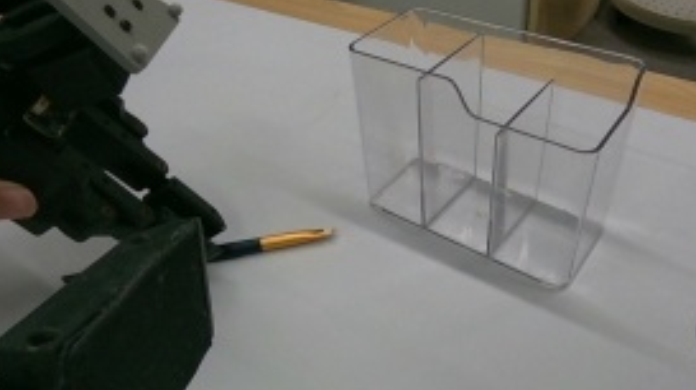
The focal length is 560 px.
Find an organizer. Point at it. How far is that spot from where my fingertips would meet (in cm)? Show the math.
Where the fingertips would meet: at (447, 238), depth ≈ 11.2 cm
Organizer: at (498, 105), depth ≈ 30.2 cm
Ahead = object depth - fingertip depth = 30.2 - 11.2 = 19.0 cm
Right of the fingertips ≈ 4.2 cm
Down from the fingertips ≈ -6.1 cm
Total distance = √(ahead² + right² + down²) = √(19.0² + 4.2² + (-6.1)²) = 20.4 cm
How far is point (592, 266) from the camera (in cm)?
28.6
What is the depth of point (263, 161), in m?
0.371
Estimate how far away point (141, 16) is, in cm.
22.4
